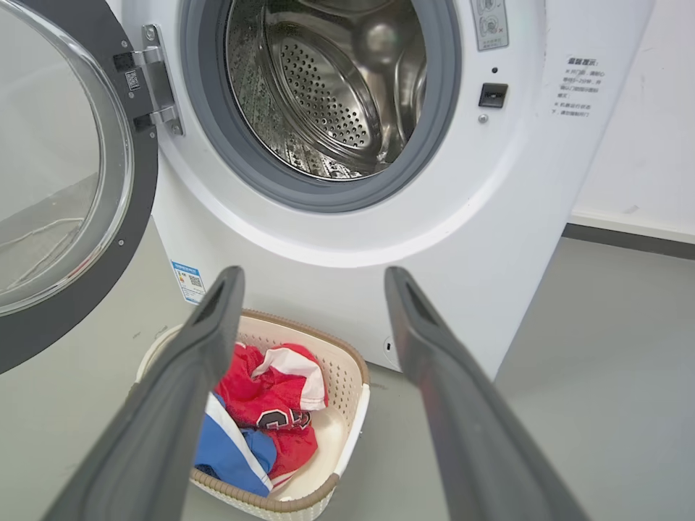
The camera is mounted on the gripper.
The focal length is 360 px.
Range to point (272, 270) (mm)?
approx. 583 millimetres

If you measured from the camera, would point (578, 166) or the dark skirting strip be closer?
point (578, 166)

